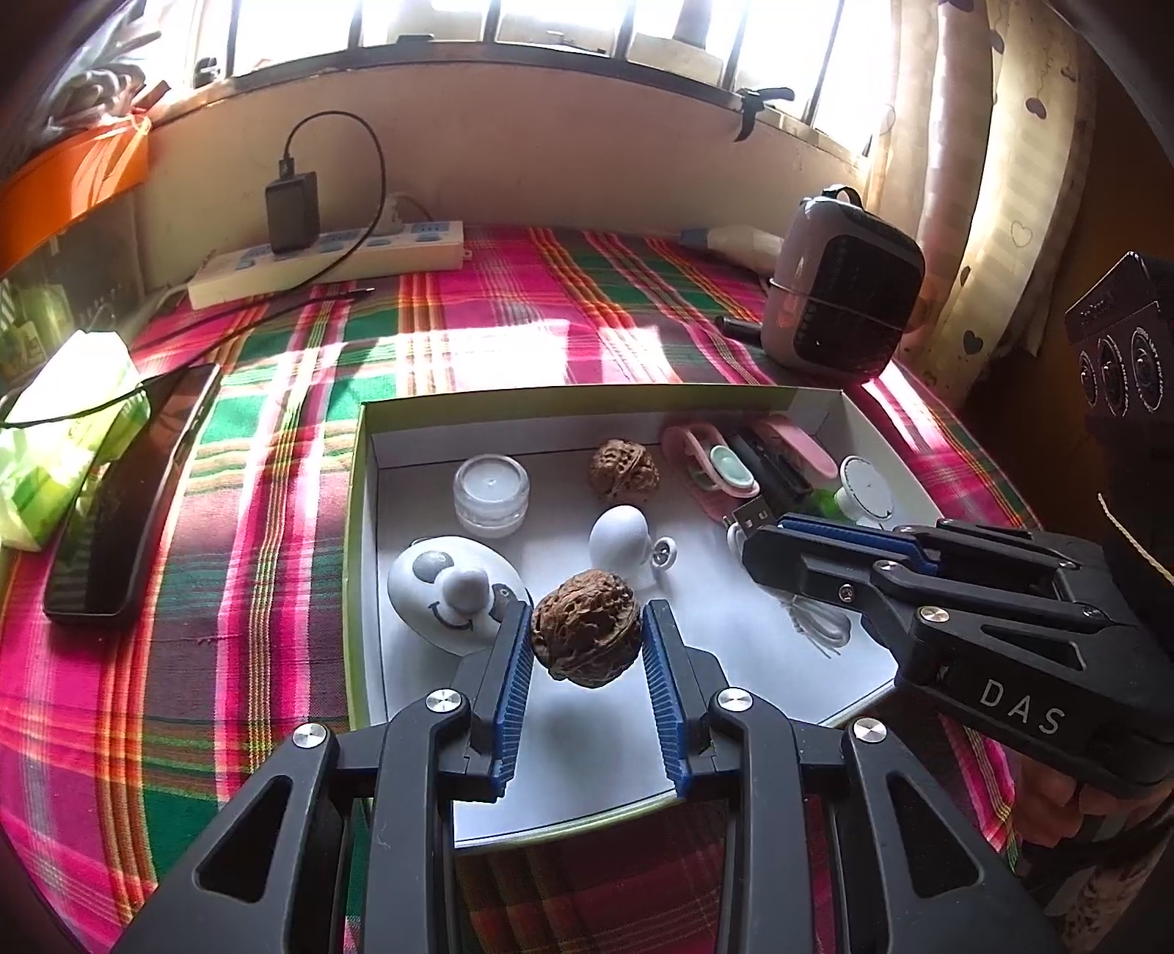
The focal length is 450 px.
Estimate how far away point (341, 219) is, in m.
0.348
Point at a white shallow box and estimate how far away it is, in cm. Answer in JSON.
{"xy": [588, 756], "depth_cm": 11.7}
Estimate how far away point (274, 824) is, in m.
0.045
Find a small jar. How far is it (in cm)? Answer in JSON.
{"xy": [491, 485], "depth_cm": 15.5}
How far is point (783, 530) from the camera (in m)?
0.127
